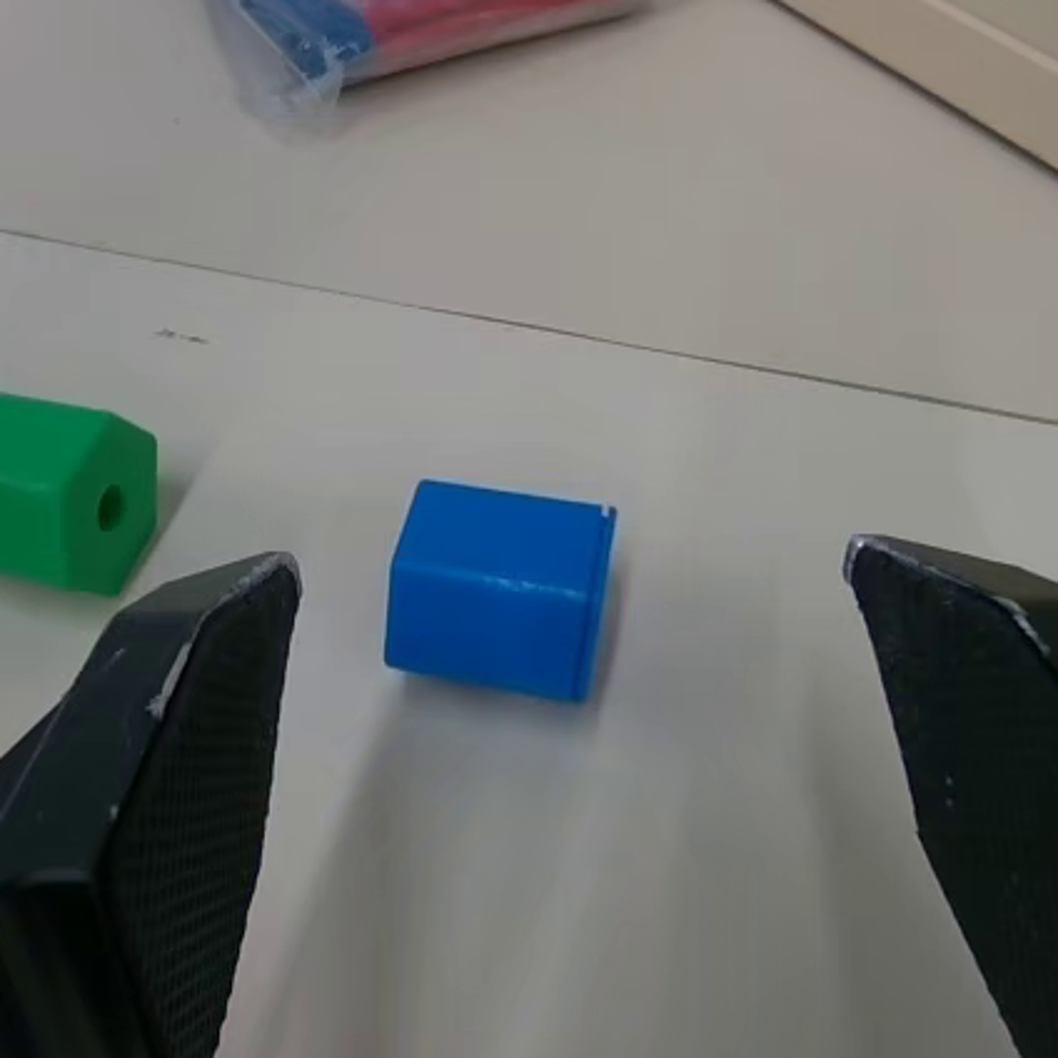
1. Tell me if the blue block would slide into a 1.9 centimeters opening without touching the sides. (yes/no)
No
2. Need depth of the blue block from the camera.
13.2 centimeters
